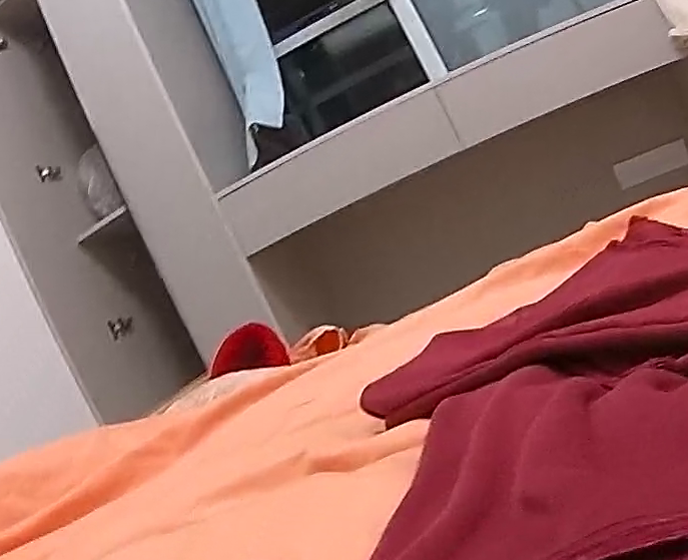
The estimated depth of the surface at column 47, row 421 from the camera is 1.98 metres.
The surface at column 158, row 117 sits 2.20 metres from the camera.
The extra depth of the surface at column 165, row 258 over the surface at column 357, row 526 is 2.00 metres.
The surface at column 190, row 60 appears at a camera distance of 2.42 metres.
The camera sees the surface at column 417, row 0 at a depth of 2.72 metres.
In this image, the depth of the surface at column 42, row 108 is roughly 2.48 metres.
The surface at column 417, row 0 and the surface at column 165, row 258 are 1.36 metres apart.
